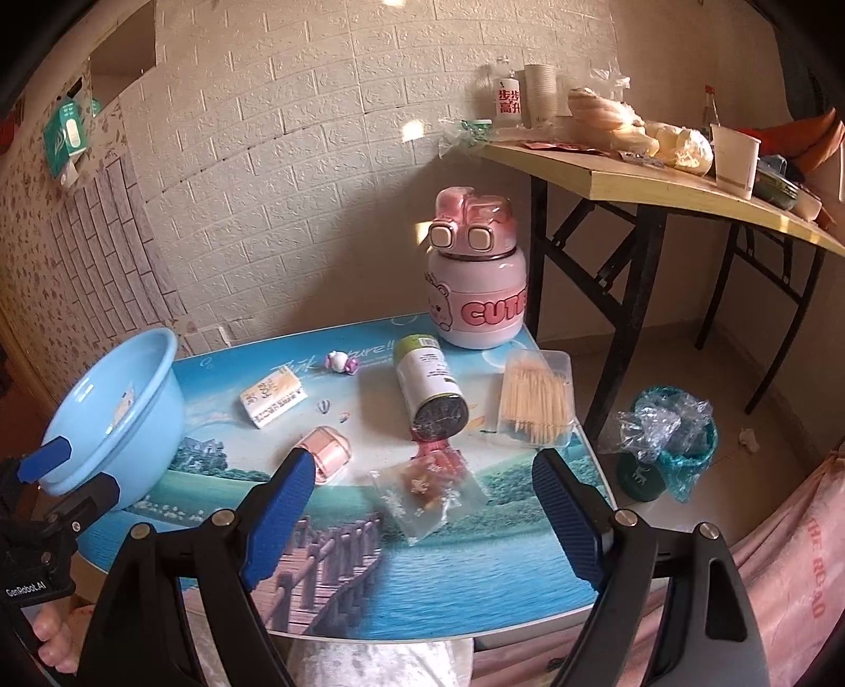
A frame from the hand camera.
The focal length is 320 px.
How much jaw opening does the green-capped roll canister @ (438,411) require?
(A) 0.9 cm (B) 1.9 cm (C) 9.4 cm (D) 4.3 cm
D
